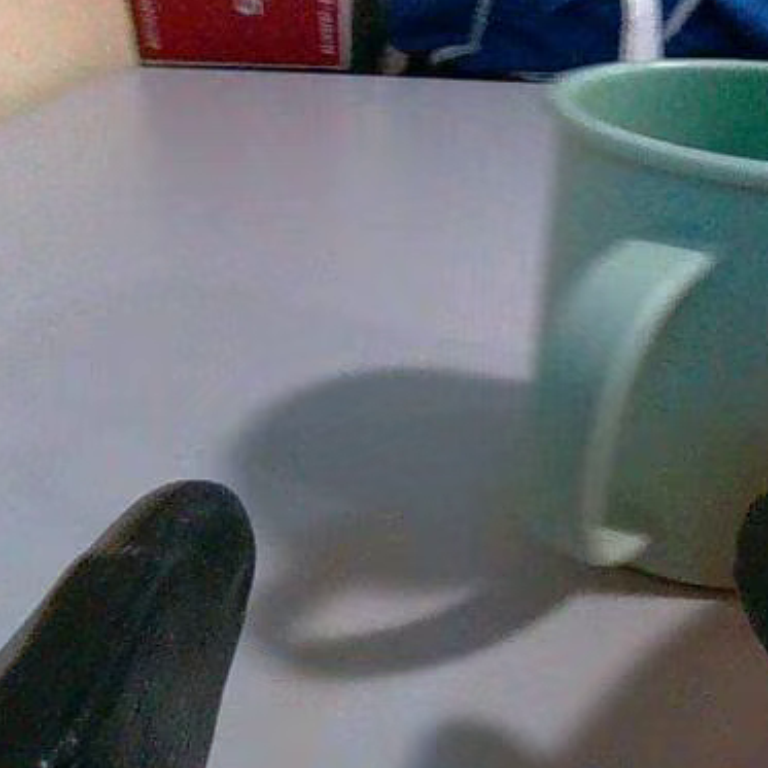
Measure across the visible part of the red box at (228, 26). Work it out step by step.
Actual span ~ 15.2 cm
Edges: (136, 26), (351, 26)
Span in the image = 351 - 136 = 215 px
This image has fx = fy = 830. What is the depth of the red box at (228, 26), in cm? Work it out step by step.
Depth = focal length * actual span / span in the image = 830 * 15.2 / 215 = 58.7 cm
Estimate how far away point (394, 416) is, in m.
0.210
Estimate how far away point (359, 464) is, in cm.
19.2
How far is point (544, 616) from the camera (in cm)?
15.4
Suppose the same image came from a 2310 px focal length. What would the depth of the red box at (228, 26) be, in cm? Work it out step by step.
Depth = focal length * actual span / span in the image = 2310 * 15.2 / 215 = 163.3 cm
